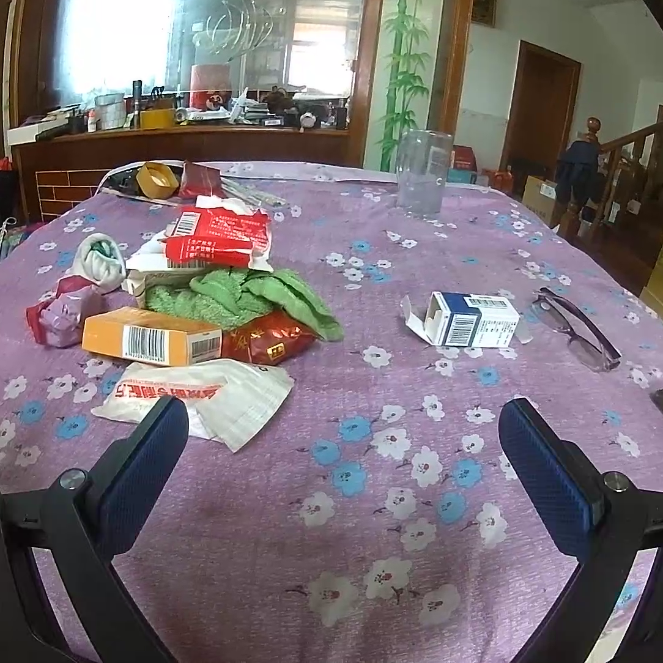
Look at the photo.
Determine the physical width of the blue-white box at (x=457, y=319). A rough figure will do.
2 in.
What depth would a depth sensor at the camera report for the blue-white box at (x=457, y=319)? A rough figure will do.
12 in.
What's the depth to the green cloth at (x=222, y=296)? A rough figure will do.
10 in.
